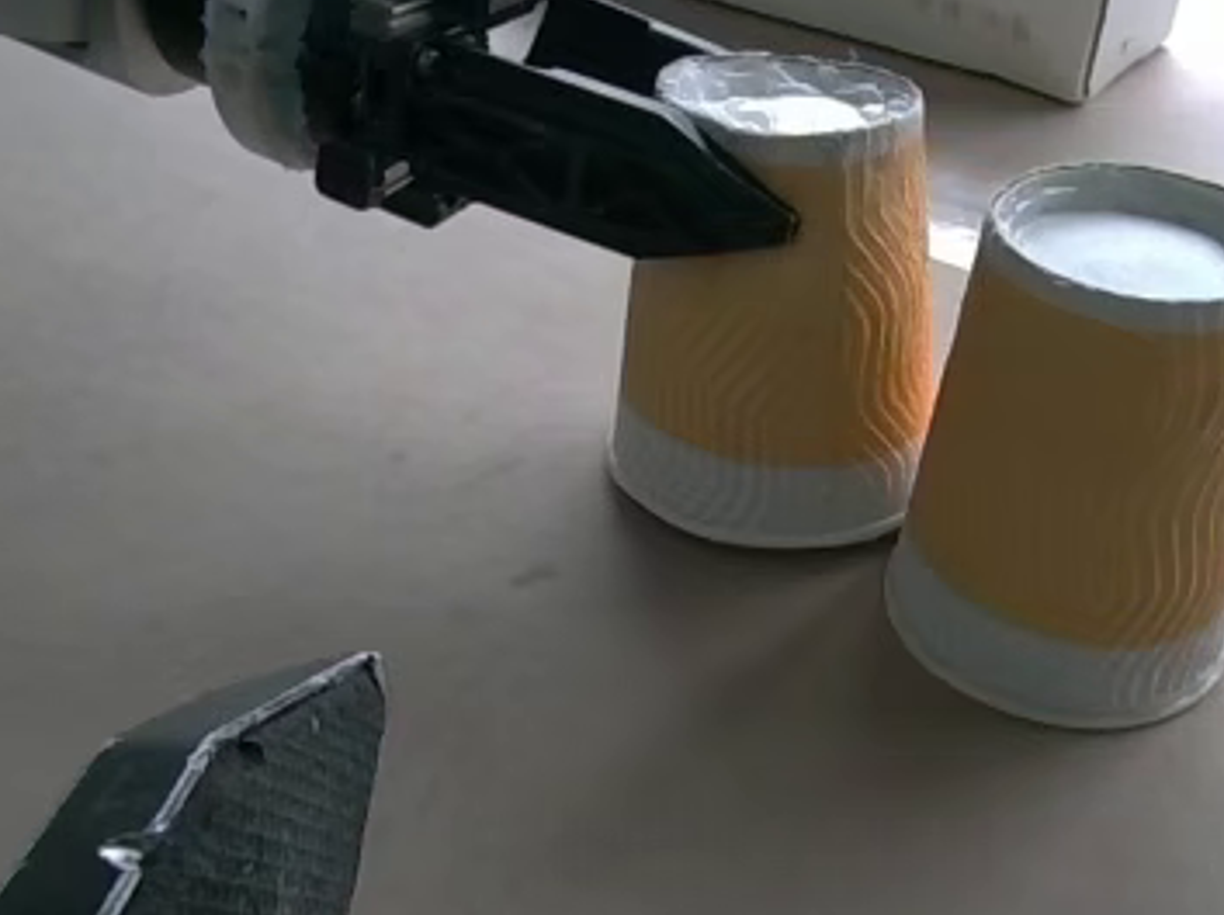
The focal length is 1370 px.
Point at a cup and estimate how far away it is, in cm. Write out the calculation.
Pixel: (1069, 549)
Edges: (1037, 717), (1146, 170)
Span in pixels = sqrt((1146 - 1037)^2 + (717 - 170)^2) = 558 px
Physical span ≈ 10.5 cm
Depth = focal length * physical span / span in pixels = 1370 * 10.5 / 558 = 25.8 cm
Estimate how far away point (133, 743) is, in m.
0.080
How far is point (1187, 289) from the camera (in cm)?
22.5
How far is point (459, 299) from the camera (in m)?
0.371
